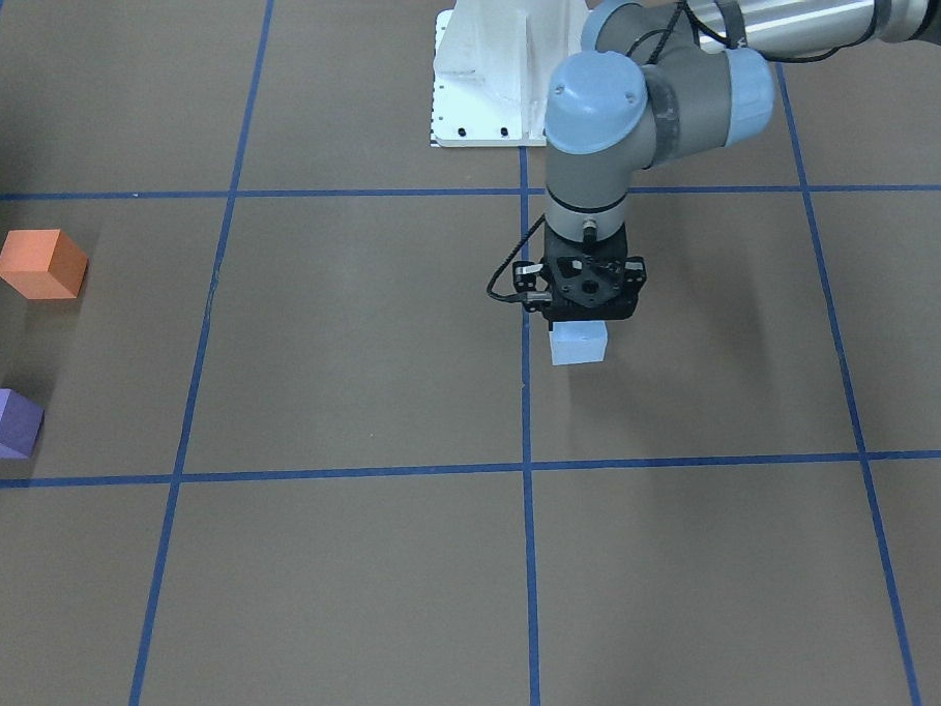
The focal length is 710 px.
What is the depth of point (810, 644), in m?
0.766
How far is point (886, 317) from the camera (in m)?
0.940
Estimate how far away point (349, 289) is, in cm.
92.1
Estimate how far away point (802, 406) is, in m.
0.883
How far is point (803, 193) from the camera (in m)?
1.017
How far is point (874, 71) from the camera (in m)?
1.122
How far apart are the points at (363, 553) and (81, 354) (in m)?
0.433
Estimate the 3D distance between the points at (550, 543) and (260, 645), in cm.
31.8
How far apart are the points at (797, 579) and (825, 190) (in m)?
0.551
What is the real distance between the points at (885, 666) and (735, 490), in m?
0.238
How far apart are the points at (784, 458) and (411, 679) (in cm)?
48.3
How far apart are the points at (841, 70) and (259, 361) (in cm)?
95.8
